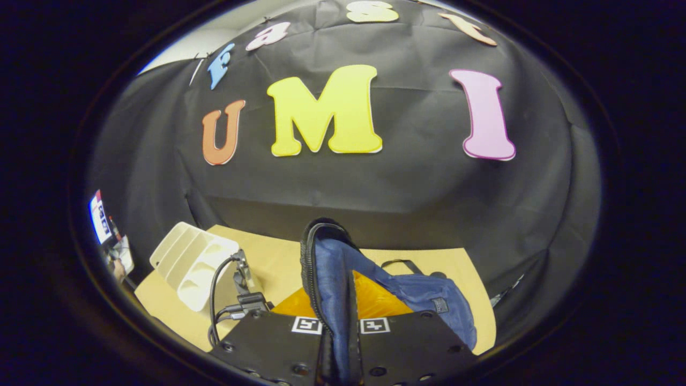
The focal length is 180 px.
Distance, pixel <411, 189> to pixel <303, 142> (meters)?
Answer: 0.354
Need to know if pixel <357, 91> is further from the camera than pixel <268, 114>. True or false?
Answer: false
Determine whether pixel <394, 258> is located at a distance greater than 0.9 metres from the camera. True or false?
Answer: false
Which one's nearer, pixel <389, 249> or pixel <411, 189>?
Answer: pixel <411, 189>
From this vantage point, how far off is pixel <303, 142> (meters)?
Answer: 0.488
